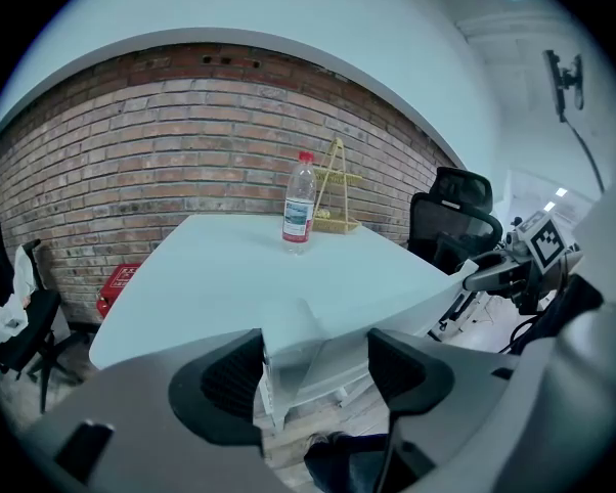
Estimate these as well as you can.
- nearer of the point at (x=311, y=145) and the point at (x=333, y=269): The point at (x=333, y=269)
- the point at (x=298, y=142) range from camera: 58.7 centimeters
- which nearer the point at (x=384, y=133) vs the point at (x=455, y=216): The point at (x=455, y=216)
- depth at the point at (x=443, y=233): 62.9 centimeters
- the point at (x=203, y=326) depth estimate: 15.7 centimeters
- the point at (x=311, y=145) ↔ the point at (x=298, y=142) distance: 6.0 centimeters
- measured distance the point at (x=203, y=326) to the point at (x=443, y=233): 95.4 centimeters
